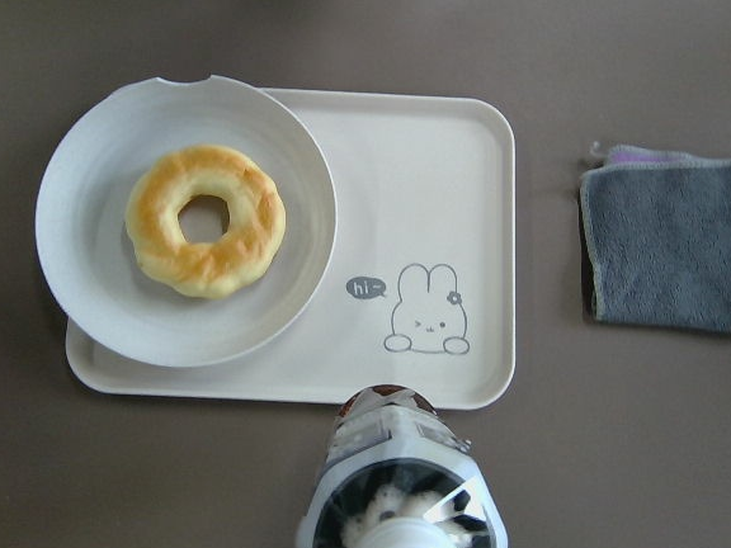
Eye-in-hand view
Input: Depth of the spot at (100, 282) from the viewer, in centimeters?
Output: About 40.1 cm.
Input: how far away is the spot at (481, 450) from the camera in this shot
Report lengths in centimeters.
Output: 40.5 cm.
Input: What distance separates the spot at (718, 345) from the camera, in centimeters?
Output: That's 42.0 cm.
